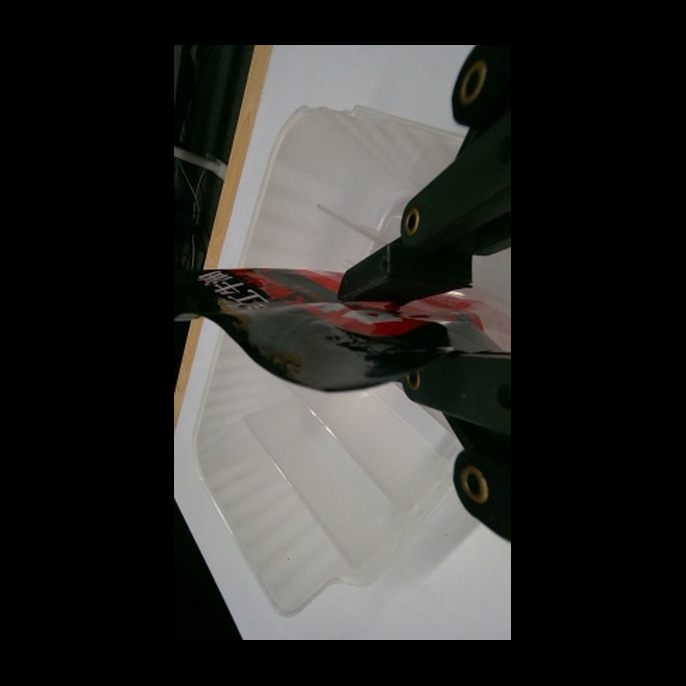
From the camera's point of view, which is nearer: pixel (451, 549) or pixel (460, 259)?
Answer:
Pixel (460, 259).
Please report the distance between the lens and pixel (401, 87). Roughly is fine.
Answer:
About 194 millimetres.
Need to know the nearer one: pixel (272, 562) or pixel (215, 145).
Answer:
Pixel (272, 562).
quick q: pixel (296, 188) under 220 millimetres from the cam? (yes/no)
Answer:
Yes.
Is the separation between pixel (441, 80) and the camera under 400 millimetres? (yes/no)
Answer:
Yes.
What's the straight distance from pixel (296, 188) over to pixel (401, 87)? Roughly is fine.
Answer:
About 112 millimetres.
